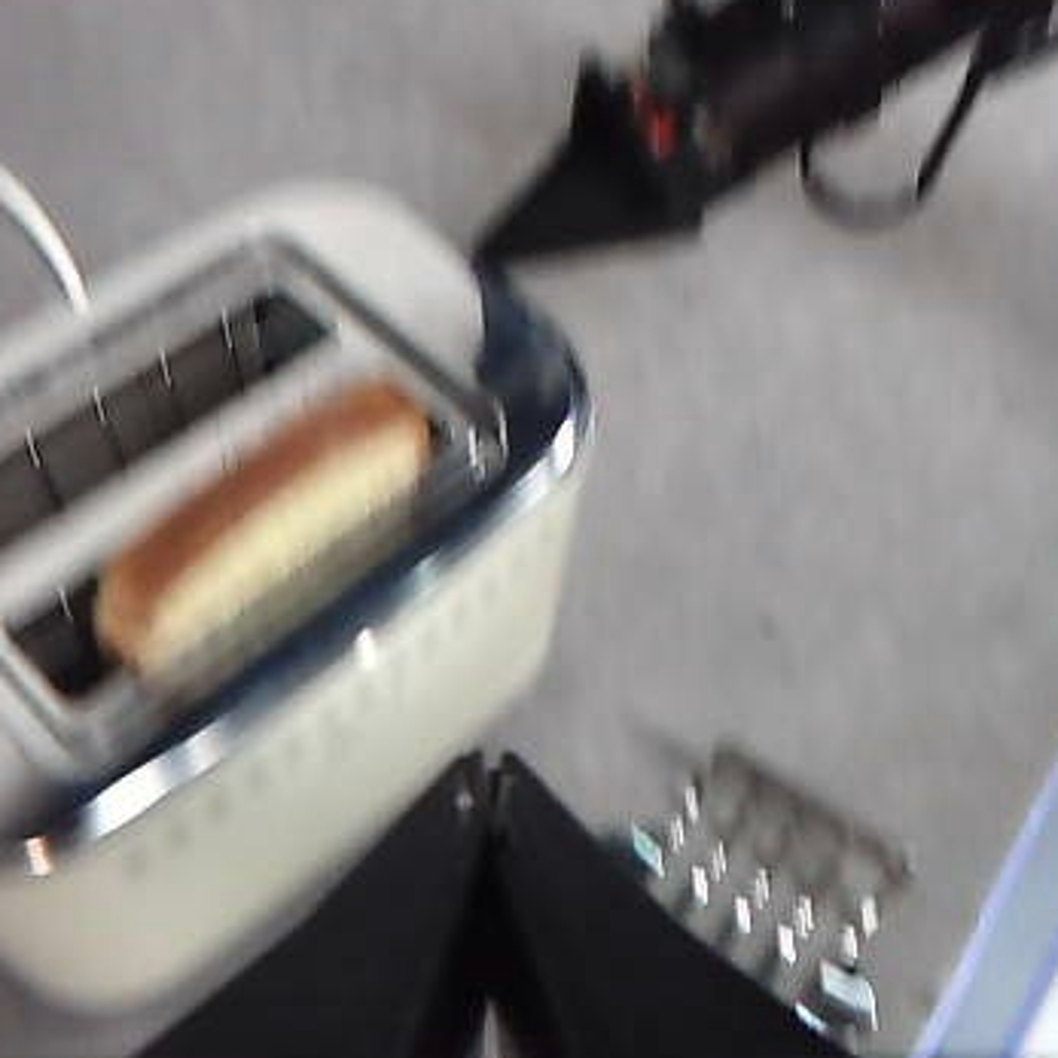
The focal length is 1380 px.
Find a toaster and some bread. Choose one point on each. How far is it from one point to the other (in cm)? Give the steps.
Toaster: at (120, 824), depth ≈ 35.5 cm
Bread: at (352, 455), depth ≈ 39.1 cm
Offset across the image ≈ 11.1 cm
Depth offset = 39.1 - 35.5 = 3.6 cm
Total distance = √(offset across the image² + depth offset²) = √(11.1² + 3.6²) = 11.7 cm
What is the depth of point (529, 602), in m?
0.485
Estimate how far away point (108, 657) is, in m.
0.380
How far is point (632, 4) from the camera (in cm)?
80.2
